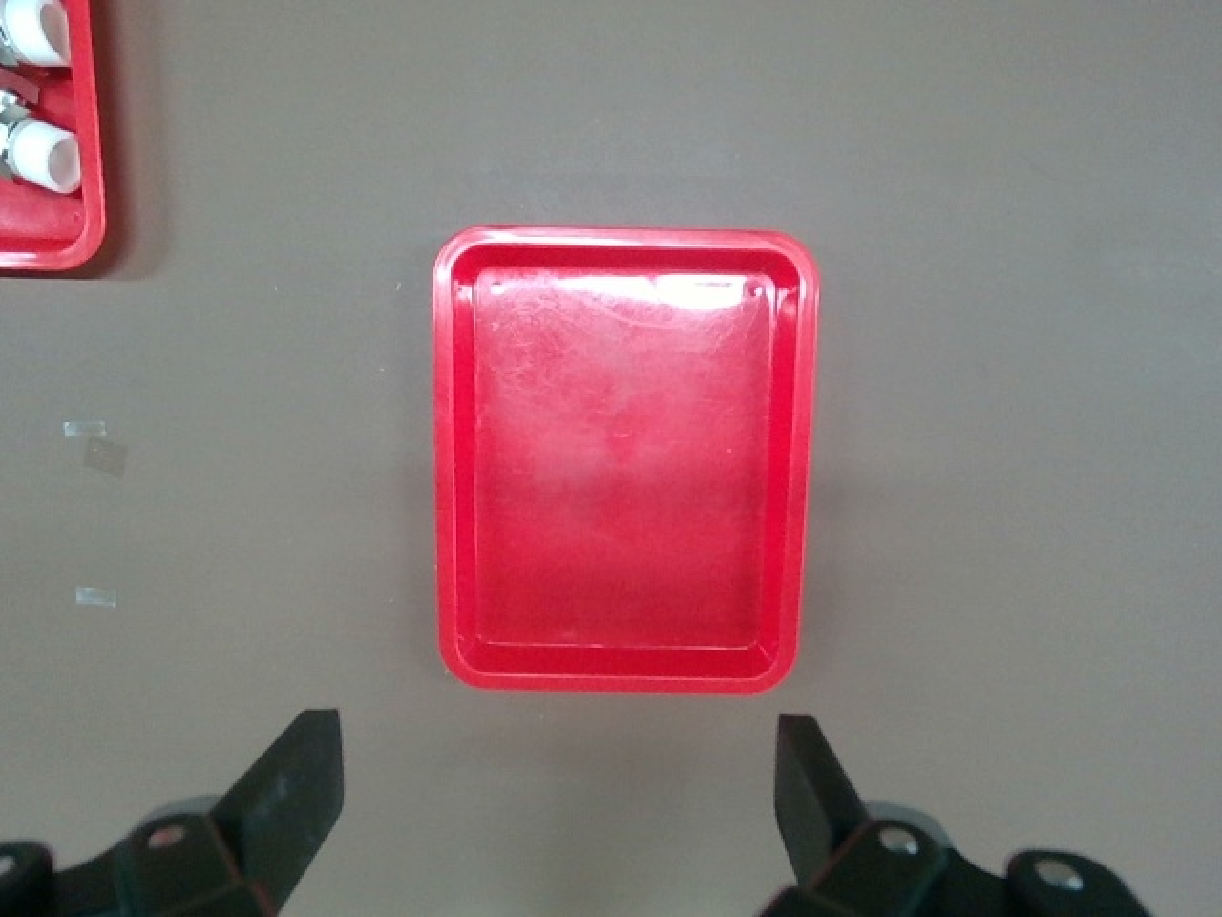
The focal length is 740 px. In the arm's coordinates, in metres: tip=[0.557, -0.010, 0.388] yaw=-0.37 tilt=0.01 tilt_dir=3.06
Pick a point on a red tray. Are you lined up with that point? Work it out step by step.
Red tray: at (625, 371)
Where the gripper would land: (603, 479)
Offset right in the picture ≈ 0.017 m
Offset up in the picture ≈ 0.078 m
Picture right, in the arm's axes = (cos(yaw), sin(yaw)) = (cos(-0.37), sin(-0.37)) = (0.932, -0.362)
Picture up, in the arm's axes = (-sin(yaw), cos(yaw)) = (0.362, 0.932)
Move = offset right · picture right + offset up · picture up = 0.017 · (0.932, -0.362) + 0.078 · (0.362, 0.932) = (0.044, 0.067) m
New position = tip + move = (0.557, -0.010) + (0.044, 0.067) = (0.601, 0.057) m
Distance to move = √(0.044² + 0.067²) = 0.080 m
Lined up (within 0.02 m)? 0.080 ≥ 0.02, so no
